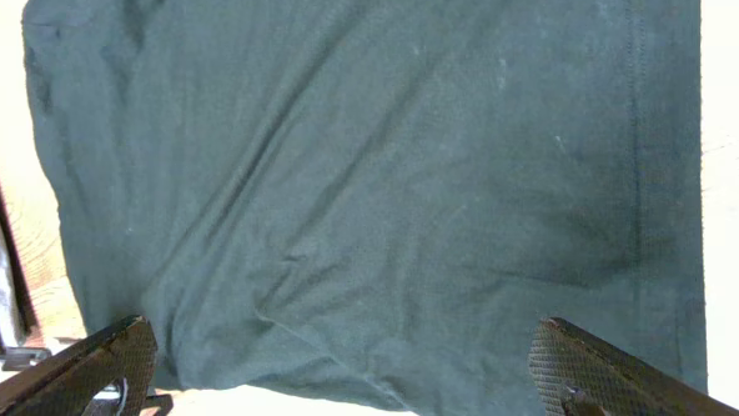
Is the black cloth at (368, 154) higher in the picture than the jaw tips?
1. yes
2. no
1
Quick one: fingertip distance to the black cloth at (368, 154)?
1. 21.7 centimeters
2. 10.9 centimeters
1
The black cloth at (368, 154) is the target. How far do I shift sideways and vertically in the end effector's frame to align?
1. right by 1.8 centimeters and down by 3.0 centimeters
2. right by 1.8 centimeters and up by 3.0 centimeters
1
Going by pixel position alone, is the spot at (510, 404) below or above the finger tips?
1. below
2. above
1
